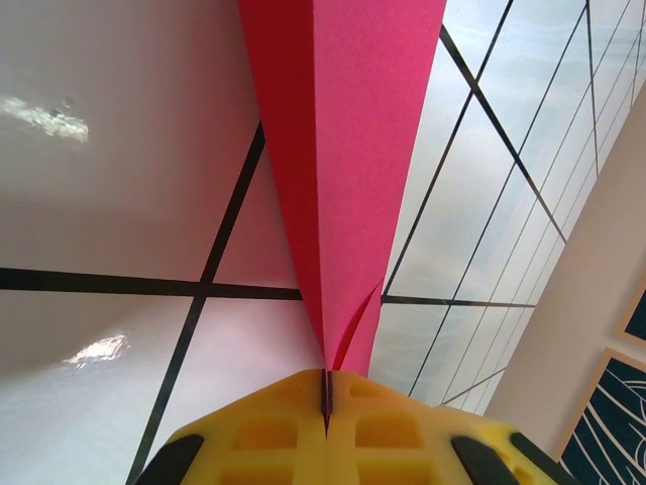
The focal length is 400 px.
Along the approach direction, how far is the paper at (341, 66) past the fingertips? 34 mm
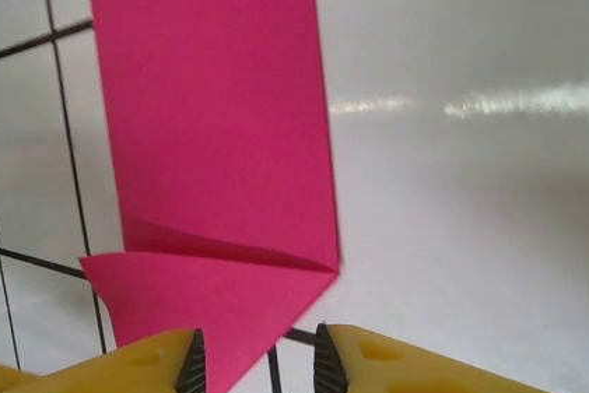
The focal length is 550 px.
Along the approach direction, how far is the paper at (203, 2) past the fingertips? 92 mm
